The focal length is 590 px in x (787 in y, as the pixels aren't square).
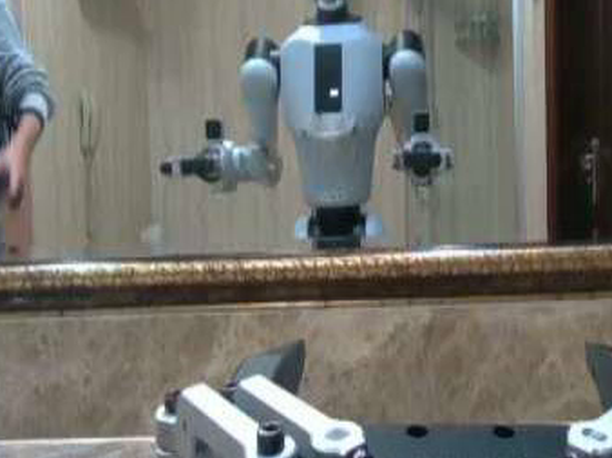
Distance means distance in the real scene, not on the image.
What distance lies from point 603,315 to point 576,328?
0.04m

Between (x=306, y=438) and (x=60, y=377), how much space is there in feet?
2.60

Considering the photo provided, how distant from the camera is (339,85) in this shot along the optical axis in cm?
118.1

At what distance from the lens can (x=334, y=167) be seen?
3.903ft

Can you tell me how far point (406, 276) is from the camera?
2.467 ft

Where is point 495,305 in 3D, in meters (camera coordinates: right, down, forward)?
(0.244, 0.074, 0.739)

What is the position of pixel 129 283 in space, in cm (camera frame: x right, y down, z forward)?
(-22.1, 5.0, 81.9)

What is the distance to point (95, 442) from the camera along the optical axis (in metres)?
0.85

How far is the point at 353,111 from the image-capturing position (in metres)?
1.19

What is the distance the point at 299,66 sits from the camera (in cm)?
121.9

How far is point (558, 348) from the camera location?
0.73 meters

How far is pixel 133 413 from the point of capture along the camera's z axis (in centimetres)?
83.7

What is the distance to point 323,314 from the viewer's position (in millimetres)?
784

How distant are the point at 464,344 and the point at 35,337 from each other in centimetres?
56.2

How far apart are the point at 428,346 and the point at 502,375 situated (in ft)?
0.33

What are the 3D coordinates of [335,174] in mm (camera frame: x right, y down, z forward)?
(63, -83, 1197)
